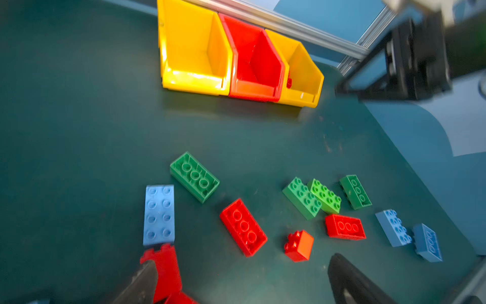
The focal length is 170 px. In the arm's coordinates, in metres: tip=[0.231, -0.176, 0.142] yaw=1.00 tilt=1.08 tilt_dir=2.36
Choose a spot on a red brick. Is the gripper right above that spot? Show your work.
Red brick: at (166, 263)
Spot straight below the gripper: (195, 274)
Gap right in the picture ≈ -0.035 m
Gap up in the picture ≈ 0.008 m
Picture right, in the arm's axes = (cos(yaw), sin(yaw)) = (cos(1.00), sin(1.00)) = (0.540, 0.841)
Picture up, in the arm's axes = (-sin(yaw), cos(yaw)) = (-0.841, 0.540)
Move = gap right × picture right + gap up × picture up = -0.035 × (0.540, 0.841) + 0.008 × (-0.841, 0.540) = (-0.026, -0.025) m
Goal = tip + move = (0.231, -0.176) + (-0.026, -0.025) = (0.205, -0.201) m
Length of the move = √((-0.026)² + (-0.025)²) = 0.036 m
Lined up (within 0.02 m)? 0.036 ≥ 0.02, so no
